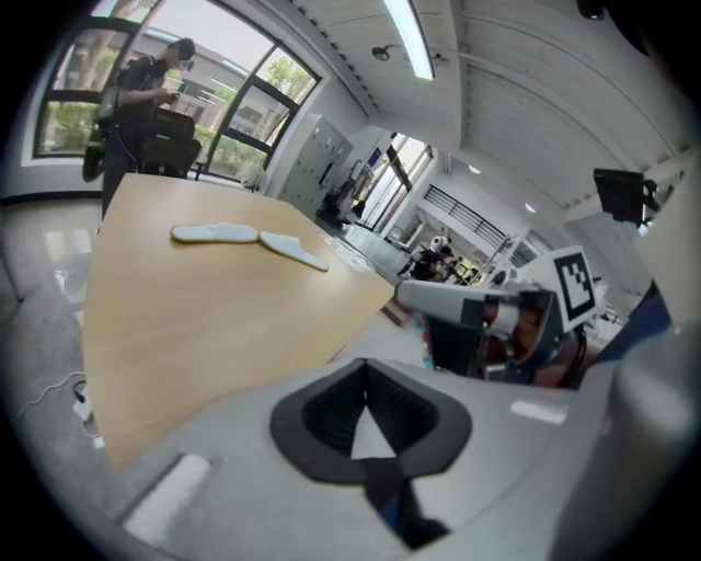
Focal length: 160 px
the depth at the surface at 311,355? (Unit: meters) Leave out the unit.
0.28
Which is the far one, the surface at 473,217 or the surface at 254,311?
surface at 473,217
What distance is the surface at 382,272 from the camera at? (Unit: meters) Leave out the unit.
3.06
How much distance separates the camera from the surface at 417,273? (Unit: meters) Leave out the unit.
3.25
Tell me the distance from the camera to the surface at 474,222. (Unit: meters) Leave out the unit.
6.30
